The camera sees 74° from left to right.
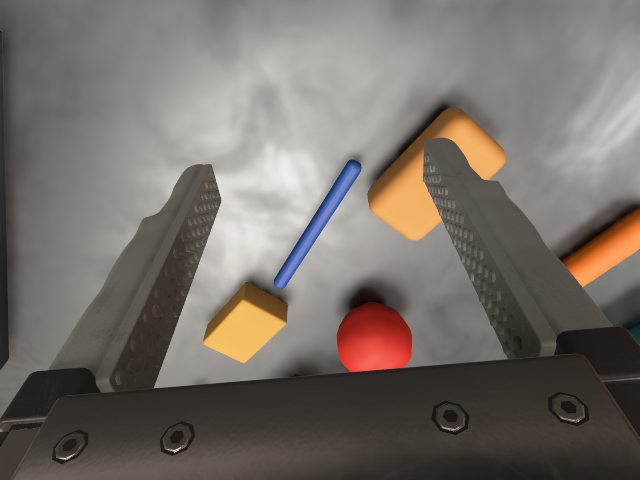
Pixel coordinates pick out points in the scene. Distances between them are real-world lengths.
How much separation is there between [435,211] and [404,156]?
3.8 cm

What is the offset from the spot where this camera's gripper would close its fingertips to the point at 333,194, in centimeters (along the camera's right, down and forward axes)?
(0.9, -0.2, 10.5)

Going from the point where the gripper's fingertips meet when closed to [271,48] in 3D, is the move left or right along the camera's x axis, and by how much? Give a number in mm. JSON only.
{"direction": "left", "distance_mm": 26}

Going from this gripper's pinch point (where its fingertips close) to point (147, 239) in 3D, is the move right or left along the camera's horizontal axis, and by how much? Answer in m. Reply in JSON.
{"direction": "left", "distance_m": 0.049}

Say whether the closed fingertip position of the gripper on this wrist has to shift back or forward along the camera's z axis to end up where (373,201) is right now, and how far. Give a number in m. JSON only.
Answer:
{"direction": "forward", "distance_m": 0.092}

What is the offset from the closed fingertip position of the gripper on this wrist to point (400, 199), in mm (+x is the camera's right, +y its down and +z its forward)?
(48, 3, 86)

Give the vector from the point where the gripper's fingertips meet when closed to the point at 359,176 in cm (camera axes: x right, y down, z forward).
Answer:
(2.6, -1.4, 10.8)

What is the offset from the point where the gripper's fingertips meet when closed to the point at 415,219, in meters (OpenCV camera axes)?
(0.059, 0.014, 0.094)

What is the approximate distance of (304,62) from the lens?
0.234m

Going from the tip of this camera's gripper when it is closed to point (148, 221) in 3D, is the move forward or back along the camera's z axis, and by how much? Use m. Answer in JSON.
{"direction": "back", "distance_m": 0.037}

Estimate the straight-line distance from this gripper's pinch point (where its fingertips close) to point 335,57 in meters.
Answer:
0.099

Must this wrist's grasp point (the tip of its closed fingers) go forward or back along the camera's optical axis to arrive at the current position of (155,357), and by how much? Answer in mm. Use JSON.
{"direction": "back", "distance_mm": 65}

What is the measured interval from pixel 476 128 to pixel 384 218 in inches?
2.85

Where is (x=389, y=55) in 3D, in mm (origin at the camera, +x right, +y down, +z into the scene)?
(38, -101, 232)

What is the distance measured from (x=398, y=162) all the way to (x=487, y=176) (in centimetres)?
5.2

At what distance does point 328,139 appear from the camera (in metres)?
0.259

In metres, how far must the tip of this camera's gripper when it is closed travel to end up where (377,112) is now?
0.103

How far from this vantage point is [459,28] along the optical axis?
8.86 inches

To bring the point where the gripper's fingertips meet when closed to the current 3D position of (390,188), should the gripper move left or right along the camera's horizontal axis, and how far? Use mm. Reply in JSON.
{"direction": "right", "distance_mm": 42}

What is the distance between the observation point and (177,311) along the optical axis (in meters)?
0.115
